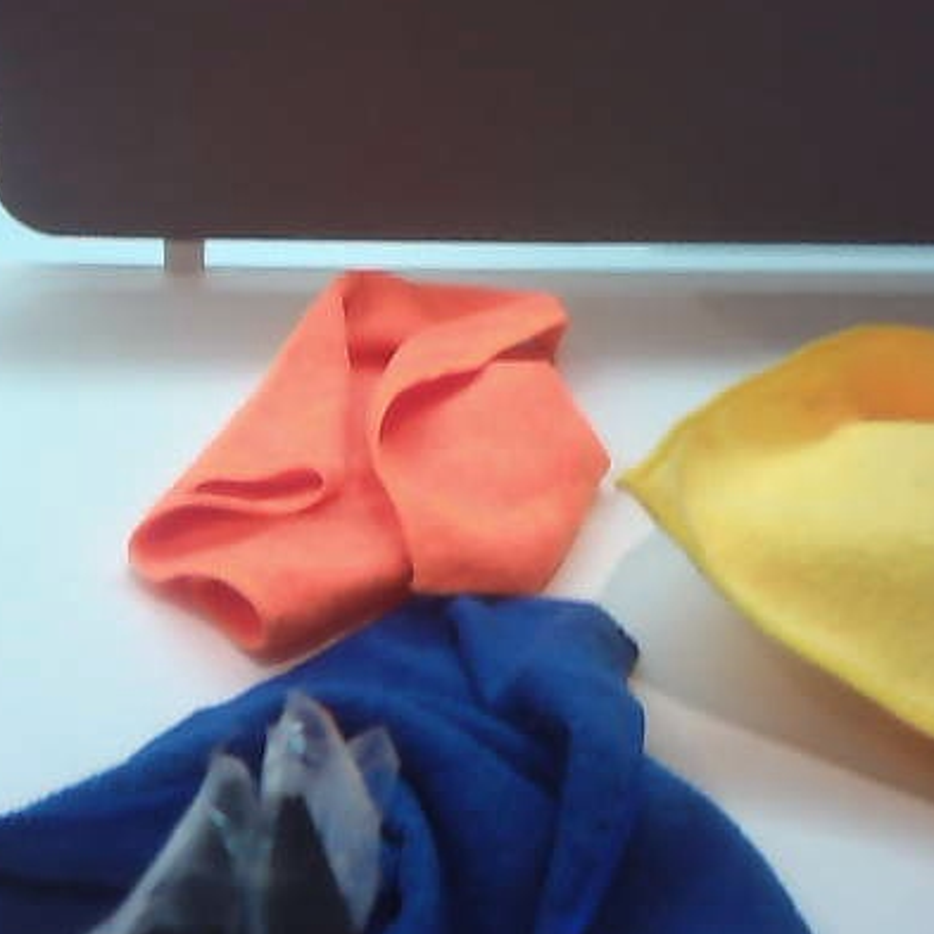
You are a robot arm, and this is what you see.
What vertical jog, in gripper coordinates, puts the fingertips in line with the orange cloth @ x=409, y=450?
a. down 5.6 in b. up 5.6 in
a.
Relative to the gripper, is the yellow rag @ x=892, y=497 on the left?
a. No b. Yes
a.
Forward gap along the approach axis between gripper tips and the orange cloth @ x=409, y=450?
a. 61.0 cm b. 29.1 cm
b.
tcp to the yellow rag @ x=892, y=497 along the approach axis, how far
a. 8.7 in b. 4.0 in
a.
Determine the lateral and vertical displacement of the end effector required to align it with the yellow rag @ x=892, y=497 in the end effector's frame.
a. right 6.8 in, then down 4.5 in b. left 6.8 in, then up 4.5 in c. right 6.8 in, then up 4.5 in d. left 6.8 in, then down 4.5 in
a.
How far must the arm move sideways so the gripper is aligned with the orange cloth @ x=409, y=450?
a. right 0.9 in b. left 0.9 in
a.
